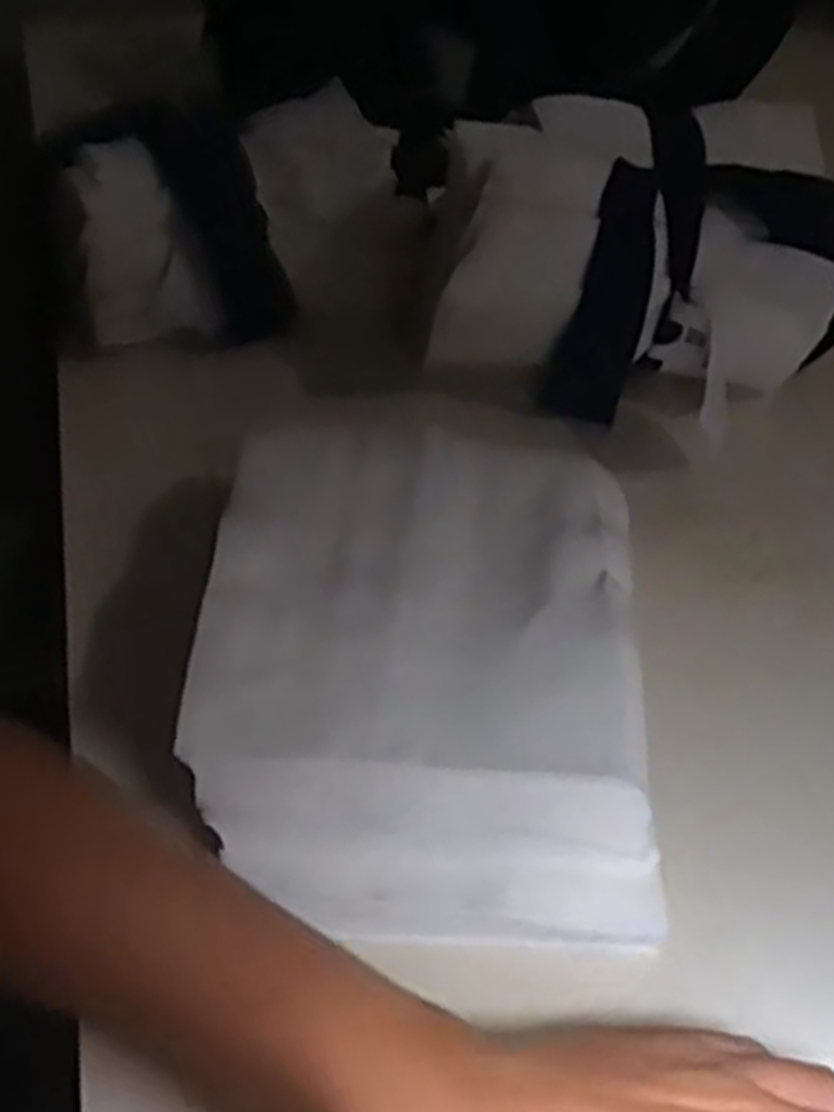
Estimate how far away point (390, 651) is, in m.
0.40
